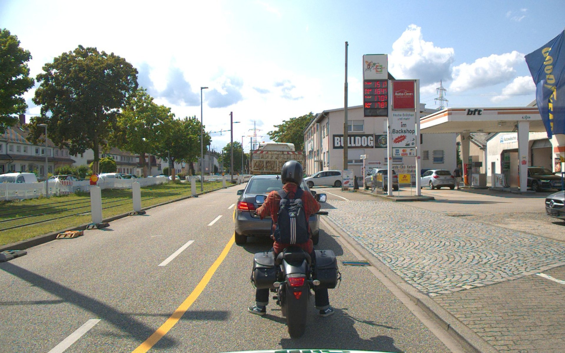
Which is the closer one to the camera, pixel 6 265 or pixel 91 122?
pixel 6 265

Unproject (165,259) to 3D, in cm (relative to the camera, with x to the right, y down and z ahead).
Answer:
(-214, 145, 836)

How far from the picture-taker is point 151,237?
464 inches

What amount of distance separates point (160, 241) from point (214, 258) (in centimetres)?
266

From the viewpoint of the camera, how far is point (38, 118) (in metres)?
39.3

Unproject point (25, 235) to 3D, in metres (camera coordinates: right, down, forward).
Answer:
(-6.47, 1.46, 11.73)

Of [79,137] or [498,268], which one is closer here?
[498,268]

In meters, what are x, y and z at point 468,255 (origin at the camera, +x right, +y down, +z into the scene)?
(3.24, 1.39, 8.49)

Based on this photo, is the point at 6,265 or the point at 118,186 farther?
the point at 118,186

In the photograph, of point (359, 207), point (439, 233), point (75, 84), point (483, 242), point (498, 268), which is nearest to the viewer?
point (498, 268)

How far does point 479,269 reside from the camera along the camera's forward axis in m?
7.36

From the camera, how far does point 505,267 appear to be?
24.2 feet

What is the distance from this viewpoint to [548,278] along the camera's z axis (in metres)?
6.52

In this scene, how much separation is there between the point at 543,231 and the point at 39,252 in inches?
440

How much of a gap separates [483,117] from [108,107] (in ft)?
99.3

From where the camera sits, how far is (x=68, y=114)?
3807cm

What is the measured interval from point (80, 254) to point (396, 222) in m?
8.41

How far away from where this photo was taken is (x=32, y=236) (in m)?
11.4

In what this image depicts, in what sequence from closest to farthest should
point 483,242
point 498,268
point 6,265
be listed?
point 498,268 < point 6,265 < point 483,242

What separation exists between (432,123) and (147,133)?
35.3 metres

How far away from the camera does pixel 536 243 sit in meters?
9.37

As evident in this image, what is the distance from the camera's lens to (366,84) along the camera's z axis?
84.1ft

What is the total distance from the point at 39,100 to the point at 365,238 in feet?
120
